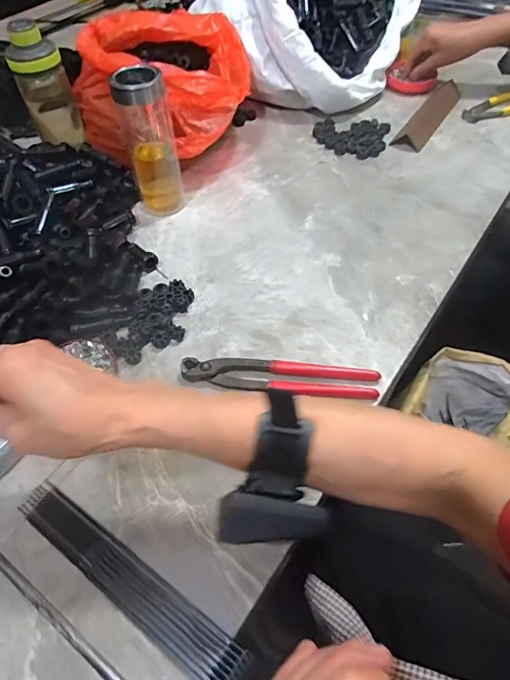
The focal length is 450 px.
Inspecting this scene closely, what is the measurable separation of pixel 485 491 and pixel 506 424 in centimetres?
46.8

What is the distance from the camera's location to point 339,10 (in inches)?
32.29

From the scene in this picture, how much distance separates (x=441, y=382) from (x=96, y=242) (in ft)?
1.932

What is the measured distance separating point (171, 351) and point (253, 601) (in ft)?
0.849

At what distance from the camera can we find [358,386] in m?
0.461

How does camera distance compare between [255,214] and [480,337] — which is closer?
[255,214]

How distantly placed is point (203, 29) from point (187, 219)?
0.318 metres

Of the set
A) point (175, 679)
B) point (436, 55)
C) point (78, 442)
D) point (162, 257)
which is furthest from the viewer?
point (436, 55)

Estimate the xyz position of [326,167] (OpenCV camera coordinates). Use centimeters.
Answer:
(11.1, -26.8, 70.6)

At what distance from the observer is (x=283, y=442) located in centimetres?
28.3

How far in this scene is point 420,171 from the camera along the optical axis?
2.264 ft

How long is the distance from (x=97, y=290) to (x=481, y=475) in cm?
42.8

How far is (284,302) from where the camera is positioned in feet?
1.774

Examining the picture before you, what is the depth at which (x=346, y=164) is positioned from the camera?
0.709 m

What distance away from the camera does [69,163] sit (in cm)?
65.2

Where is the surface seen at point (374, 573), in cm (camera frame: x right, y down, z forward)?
(12.9, 25.2, 49.0)

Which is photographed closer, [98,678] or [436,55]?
[98,678]

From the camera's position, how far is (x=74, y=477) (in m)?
0.416

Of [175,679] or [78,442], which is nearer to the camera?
[78,442]

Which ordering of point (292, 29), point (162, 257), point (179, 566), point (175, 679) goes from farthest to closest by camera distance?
1. point (292, 29)
2. point (162, 257)
3. point (179, 566)
4. point (175, 679)

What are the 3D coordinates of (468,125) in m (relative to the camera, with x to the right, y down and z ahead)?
(0.352, -0.355, 0.751)

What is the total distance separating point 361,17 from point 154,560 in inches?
36.77

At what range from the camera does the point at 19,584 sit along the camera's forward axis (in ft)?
1.207
